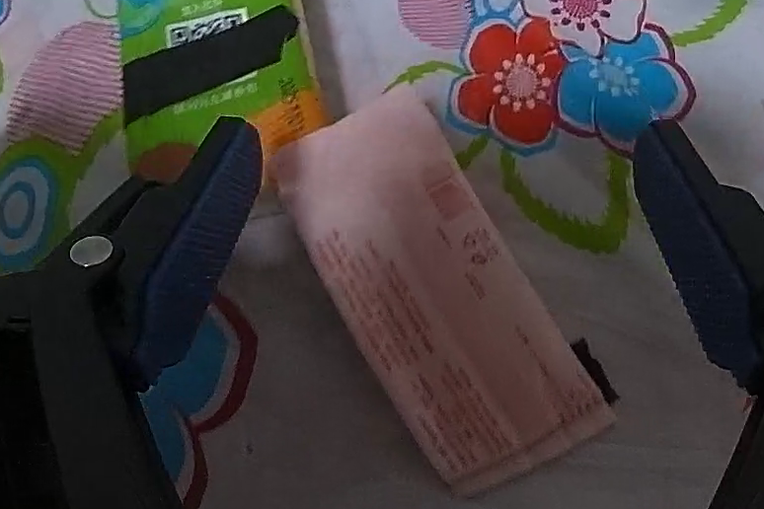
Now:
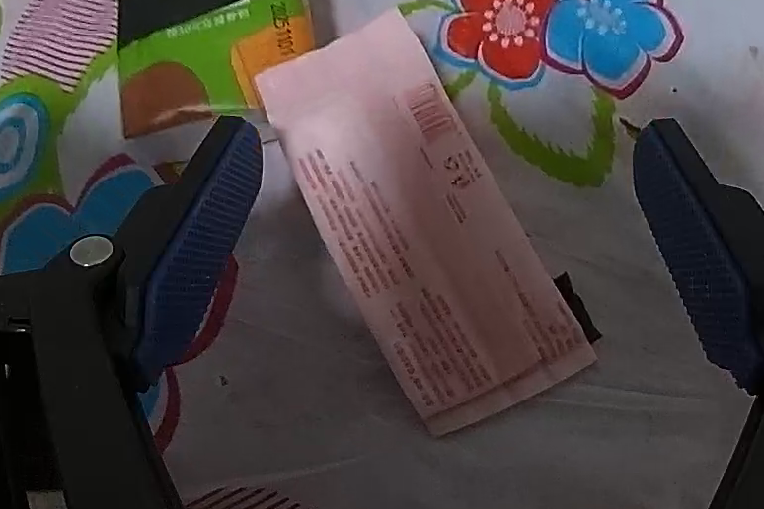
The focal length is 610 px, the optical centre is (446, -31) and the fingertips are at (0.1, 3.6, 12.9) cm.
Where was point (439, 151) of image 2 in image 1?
[456, 229]
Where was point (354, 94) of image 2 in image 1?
[368, 171]
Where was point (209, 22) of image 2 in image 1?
[217, 97]
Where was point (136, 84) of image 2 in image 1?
[146, 161]
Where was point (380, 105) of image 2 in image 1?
[394, 182]
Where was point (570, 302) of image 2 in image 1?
[587, 366]
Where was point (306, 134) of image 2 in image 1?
[322, 215]
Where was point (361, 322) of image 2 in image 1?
[383, 395]
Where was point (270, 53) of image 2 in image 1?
[280, 130]
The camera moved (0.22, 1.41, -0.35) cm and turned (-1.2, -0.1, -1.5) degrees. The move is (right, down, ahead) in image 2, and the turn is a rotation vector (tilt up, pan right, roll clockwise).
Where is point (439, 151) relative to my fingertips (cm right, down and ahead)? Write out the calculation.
Match in image 1: (456, 229)
Lens distortion: too large to triangulate
Depth by eye ≈ 11.1 cm
Right of the camera = (x - centre x) × depth / focal length = (439 - 446) × 11.1 / 610 = -0.1 cm
Down from the camera = (y - centre y) × depth / focal length = (151 - (-31)) × 11.1 / 610 = 3.3 cm
Offset = (right, down, depth) - fingertips = (-0.1, 3.3, 11.1) - (0.1, 3.6, 12.9) = (-0.2, -0.3, -1.8) cm
Between the fingers? yes
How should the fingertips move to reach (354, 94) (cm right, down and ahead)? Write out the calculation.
Match in image 1: (368, 171)
Lens distortion: too large to triangulate
Depth by eye ≈ 11.7 cm
Right of the camera = (x - centre x) × depth / focal length = (354 - 446) × 11.7 / 610 = -1.8 cm
Down from the camera = (y - centre y) × depth / focal length = (94 - (-31)) × 11.7 / 610 = 2.4 cm
Offset = (right, down, depth) - fingertips = (-1.8, 2.4, 11.7) - (0.1, 3.6, 12.9) = (-1.9, -1.2, -1.2) cm
Between the fingers? maybe
